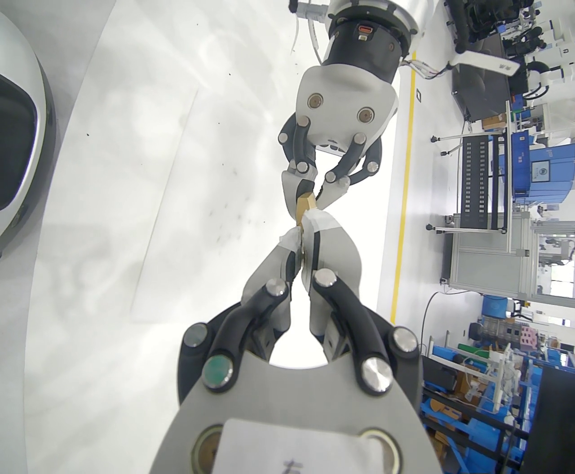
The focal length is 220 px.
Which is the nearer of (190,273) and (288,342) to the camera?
(190,273)

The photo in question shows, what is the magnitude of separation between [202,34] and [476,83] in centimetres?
448.1

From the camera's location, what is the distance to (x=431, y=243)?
8.440 ft

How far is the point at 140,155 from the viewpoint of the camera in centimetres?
23.2

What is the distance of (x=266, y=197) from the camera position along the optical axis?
0.329 metres

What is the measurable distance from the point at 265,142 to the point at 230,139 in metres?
0.056

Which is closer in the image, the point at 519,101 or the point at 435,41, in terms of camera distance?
the point at 435,41

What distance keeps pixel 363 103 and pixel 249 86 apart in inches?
8.30

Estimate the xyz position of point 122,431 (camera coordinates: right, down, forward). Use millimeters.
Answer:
(-196, 239, 219)

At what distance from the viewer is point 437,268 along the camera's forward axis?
2.729 metres

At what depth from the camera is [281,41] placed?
0.340m

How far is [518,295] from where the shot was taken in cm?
218.5

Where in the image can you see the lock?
(303,208)

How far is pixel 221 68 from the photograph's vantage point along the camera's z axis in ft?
0.929

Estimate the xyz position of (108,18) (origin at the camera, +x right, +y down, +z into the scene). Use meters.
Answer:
(-0.201, -0.231, 0.204)

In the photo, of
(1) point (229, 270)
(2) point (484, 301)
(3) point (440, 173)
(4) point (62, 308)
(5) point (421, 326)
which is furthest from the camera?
(2) point (484, 301)

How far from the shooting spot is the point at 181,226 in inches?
10.18

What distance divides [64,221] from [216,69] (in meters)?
0.257
